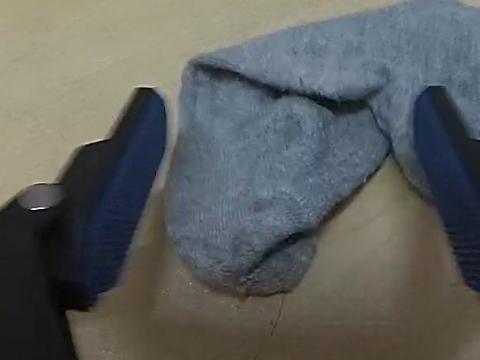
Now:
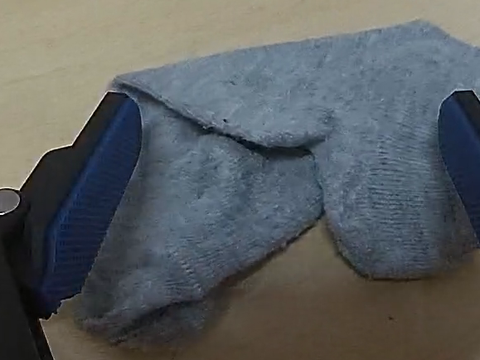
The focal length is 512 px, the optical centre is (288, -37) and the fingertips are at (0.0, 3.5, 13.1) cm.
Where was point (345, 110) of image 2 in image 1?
[393, 64]
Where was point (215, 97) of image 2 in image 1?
[285, 64]
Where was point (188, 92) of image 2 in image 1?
[261, 63]
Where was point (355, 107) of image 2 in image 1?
[400, 61]
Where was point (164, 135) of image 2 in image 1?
[244, 103]
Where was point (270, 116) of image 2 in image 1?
[333, 75]
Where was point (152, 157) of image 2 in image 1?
[235, 124]
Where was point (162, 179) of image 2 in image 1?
[249, 140]
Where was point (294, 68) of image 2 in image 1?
[342, 36]
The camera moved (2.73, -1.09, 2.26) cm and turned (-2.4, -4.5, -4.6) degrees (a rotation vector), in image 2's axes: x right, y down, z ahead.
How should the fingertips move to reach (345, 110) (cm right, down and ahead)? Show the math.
Match in image 1: (393, 64)
Lens distortion: small
Corrected for the turn = (393, 64) rotated by (2.4, 4.5, 4.6) degrees = (427, 53)
Disparity in x = 427 − 345 = 82 px
Pixels from centre = 427 − 288 = 139 px
Depth = (focal length × move right − pixels from centre × move ahead) ÷ disparity = (512 × 2.73 − 139 × 2.26) ÷ 82 = (1397.76 − 314.14) ÷ 82 = 1083.62 ÷ 82 = 13.2 cm
Right of the camera ≈ 1.5 cm
Down from the camera ≈ 4.0 cm
Offset = (right, down, depth) − fingertips = (1.5, 4.0, 13.2) − (0.0, 3.5, 13.1) = (1.5, 0.5, 0.1) cm
Between the fingers? yes
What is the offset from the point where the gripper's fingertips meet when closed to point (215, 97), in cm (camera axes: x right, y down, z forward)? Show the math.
Match in image 1: (285, 64)
Lens distortion: small
Corrected for the turn = (285, 64) rotated by (2.4, 4.5, 4.6) degrees = (318, 43)
Disparity in x = 318 − 215 = 103 px
Pixels from centre = 318 − 288 = 30 px
Depth = (focal length × move right − pixels from centre × move ahead) ÷ disparity = (512 × 2.73 − 30 × 2.26) ÷ 103 = (1397.76 − 67.8) ÷ 103 = 1329.96 ÷ 103 = 12.9 cm
Right of the camera = (x − centre x) × depth ÷ focal length = (215 − 288) × 12.9 ÷ 512 = -1.8 cm
Down from the camera = (y − centre y) × depth ÷ focal length = (97 − (-37)) × 12.9 ÷ 512 = 3.4 cm
Offset = (right, down, depth) − fingertips = (-1.8, 3.4, 12.9) − (0.0, 3.5, 13.1) = (-1.8, -0.1, -0.2) cm
Between the fingers? yes
